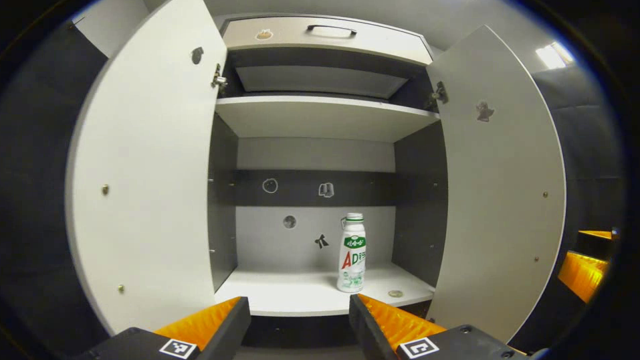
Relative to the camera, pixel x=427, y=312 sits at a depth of 14.8in.
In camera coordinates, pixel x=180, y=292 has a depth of 8.1in.
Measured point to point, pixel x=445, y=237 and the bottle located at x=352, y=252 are 8.7in apart.
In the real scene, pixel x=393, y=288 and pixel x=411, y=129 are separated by 18.9in, point to point.
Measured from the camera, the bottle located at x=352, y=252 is 17.6in away.
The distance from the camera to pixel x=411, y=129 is 21.8in.
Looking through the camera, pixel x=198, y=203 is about 11.7in away.
